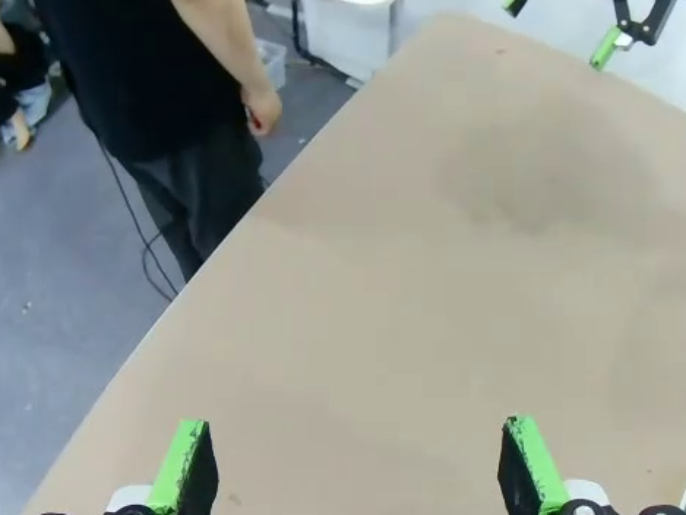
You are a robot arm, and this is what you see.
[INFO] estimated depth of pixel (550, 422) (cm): 49.1
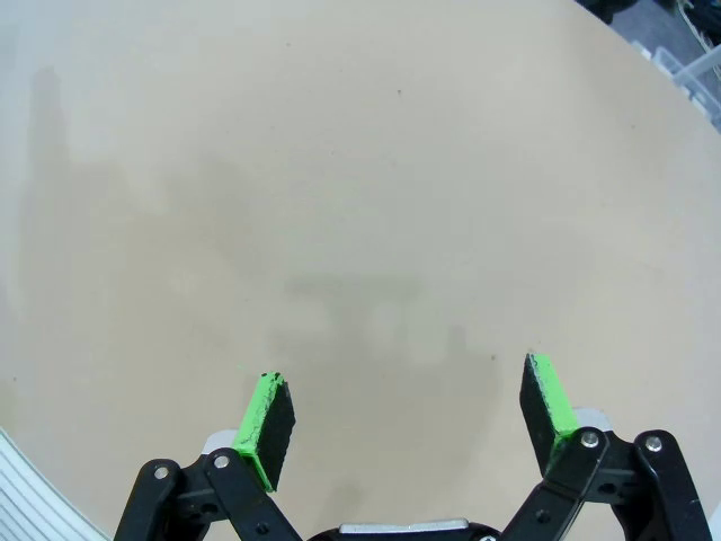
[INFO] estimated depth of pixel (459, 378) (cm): 24.8
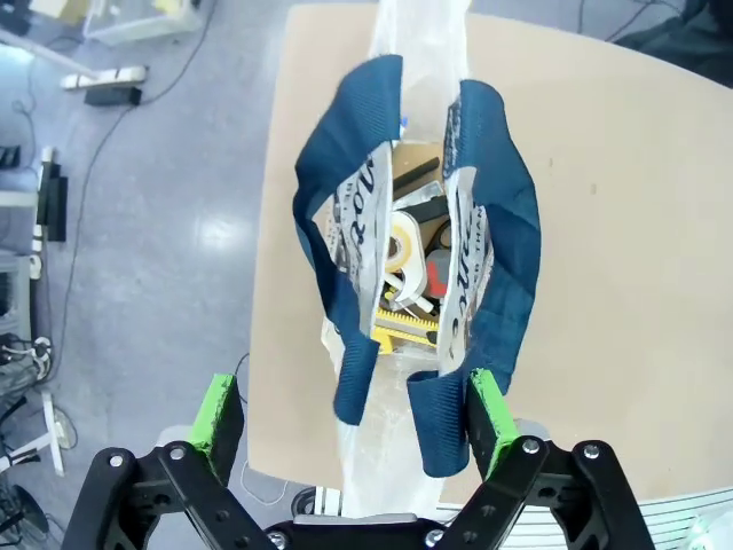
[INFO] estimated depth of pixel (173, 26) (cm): 127.0
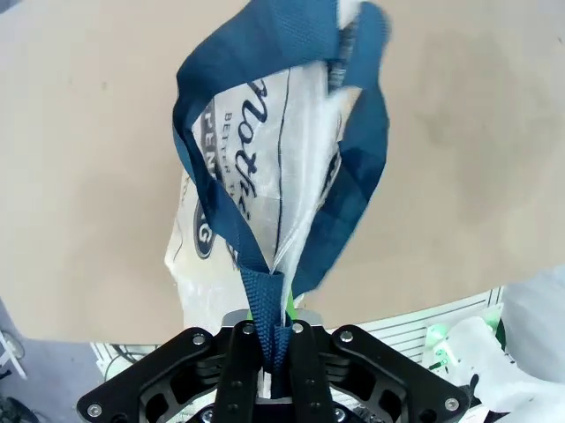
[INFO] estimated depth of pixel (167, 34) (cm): 33.6
